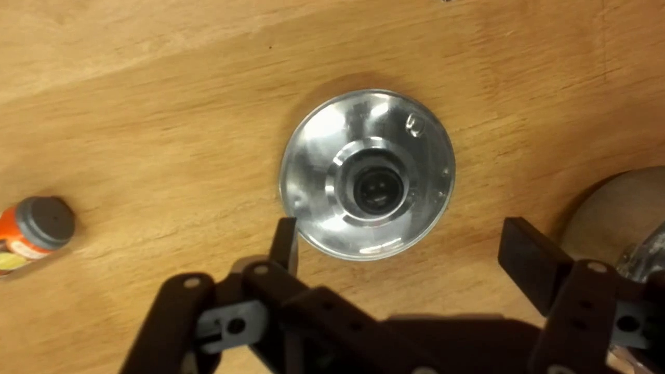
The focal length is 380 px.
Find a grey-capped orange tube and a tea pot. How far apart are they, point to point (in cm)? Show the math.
Grey-capped orange tube: pixel (41, 226), depth ≈ 17.7 cm
Tea pot: pixel (650, 255), depth ≈ 18.2 cm
Offset in the image plane ≈ 28.6 cm
Depth offset = 18.2 - 17.7 = 0.5 cm
Straight-line distance = √(offset in the image plane² + depth offset²) = √(28.6² + 0.5²) = 28.6 cm
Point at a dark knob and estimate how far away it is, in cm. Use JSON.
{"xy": [378, 190], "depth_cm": 18.9}
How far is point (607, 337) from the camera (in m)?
0.082
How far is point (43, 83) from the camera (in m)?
0.180
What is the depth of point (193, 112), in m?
0.192
